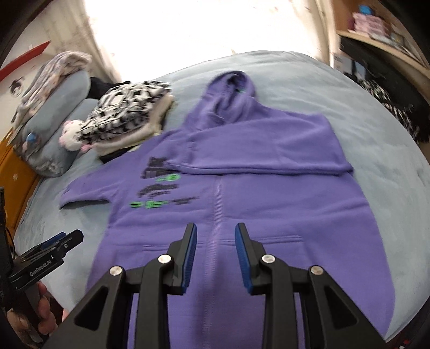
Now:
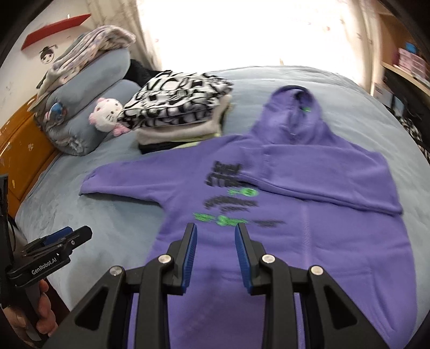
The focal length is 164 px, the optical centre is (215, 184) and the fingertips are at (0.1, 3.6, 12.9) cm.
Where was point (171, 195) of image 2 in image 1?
[116, 191]
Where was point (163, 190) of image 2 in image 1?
[111, 189]
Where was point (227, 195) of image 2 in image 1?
[156, 183]
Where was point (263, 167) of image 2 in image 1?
[185, 153]
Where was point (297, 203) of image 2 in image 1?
[213, 178]
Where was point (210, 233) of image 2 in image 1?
[139, 216]
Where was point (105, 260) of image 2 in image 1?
[78, 254]
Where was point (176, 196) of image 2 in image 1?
[119, 192]
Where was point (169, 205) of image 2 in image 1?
[113, 200]
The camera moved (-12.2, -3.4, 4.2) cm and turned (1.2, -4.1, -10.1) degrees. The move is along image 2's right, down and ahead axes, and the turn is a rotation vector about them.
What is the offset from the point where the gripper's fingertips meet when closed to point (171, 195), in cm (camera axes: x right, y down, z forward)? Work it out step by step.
In image 1: (116, 191)
Lens distortion: too large to triangulate
Depth ≈ 30.4 cm
Right of the camera = (x - centre x) * depth / focal length = (171 - 215) * 30.4 / 164 = -8.2 cm
Down from the camera = (y - centre y) * depth / focal length = (195 - 184) * 30.4 / 164 = 2.0 cm
From the fingertips = (right, down, depth) - fingertips = (-8.2, 2.0, 30.4) - (0.1, 3.6, 12.9) = (-8.3, -1.6, 17.5) cm
Would closing now pinch that exact spot? no
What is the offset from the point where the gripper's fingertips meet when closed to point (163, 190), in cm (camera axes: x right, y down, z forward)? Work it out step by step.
In image 1: (111, 189)
Lens distortion: too large to triangulate
Depth ≈ 31.6 cm
Right of the camera ≈ -10.4 cm
Down from the camera ≈ 1.3 cm
From the fingertips = (right, down, depth) - fingertips = (-10.4, 1.3, 31.6) - (0.1, 3.6, 12.9) = (-10.5, -2.3, 18.7) cm
Would closing now pinch that exact spot? no
